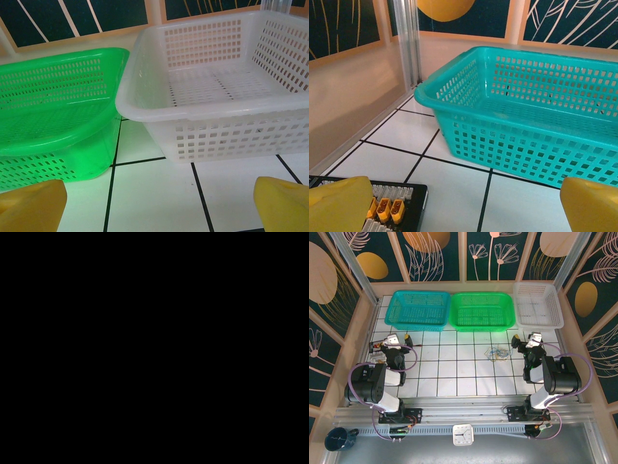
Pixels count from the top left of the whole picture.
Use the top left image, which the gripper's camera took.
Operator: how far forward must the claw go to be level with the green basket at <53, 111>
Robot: Roughly 27.9 centimeters
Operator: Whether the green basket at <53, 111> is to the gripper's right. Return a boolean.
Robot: False
